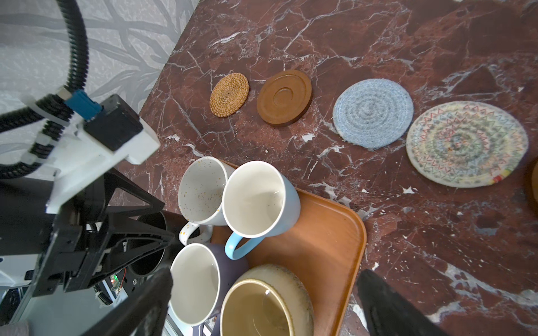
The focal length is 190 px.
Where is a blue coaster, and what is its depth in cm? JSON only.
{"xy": [372, 111], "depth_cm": 28.5}
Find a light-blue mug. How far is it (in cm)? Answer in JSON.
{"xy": [260, 196], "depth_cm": 26.3}
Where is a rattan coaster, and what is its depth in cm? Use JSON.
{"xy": [230, 91], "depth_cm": 43.4}
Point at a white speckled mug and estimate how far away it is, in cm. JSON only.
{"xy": [204, 179], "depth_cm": 31.6}
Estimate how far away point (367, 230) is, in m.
0.252
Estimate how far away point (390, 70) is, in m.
0.297
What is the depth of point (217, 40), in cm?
52.1
